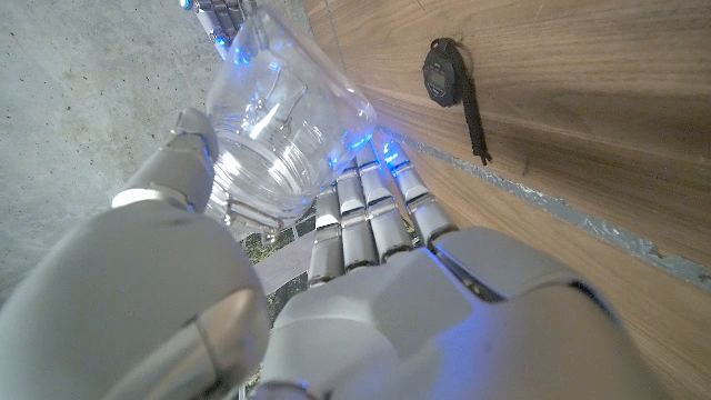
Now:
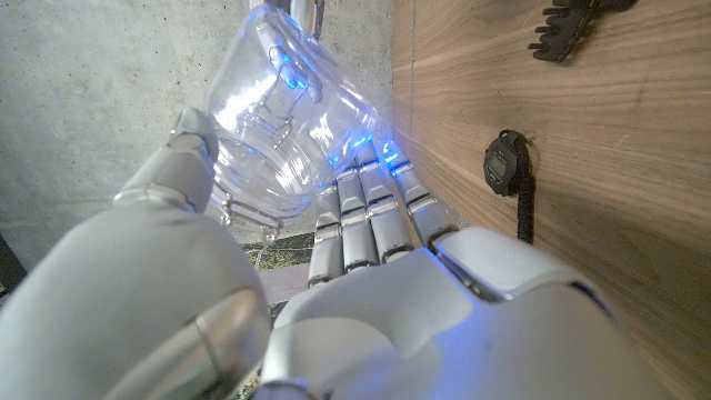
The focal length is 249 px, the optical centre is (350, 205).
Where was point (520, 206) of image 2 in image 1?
[466, 110]
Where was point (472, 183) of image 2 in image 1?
[419, 105]
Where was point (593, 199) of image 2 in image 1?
[526, 79]
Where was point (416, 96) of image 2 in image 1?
[339, 35]
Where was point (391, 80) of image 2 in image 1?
[309, 26]
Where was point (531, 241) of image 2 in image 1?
[484, 143]
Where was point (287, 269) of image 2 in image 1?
[274, 255]
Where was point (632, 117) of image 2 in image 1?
out of view
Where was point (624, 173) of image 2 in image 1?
[546, 44]
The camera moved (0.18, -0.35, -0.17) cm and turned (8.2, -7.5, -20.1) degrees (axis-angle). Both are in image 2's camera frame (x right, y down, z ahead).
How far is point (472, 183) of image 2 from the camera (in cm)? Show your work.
Same point in image 1: (419, 105)
Lens distortion: small, but non-square pixels can throw off triangulation
Depth ≈ 40.9 cm
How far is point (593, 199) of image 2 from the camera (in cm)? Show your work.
Same point in image 1: (526, 79)
Lens distortion: small, but non-square pixels can throw off triangulation
Depth ≈ 21.4 cm
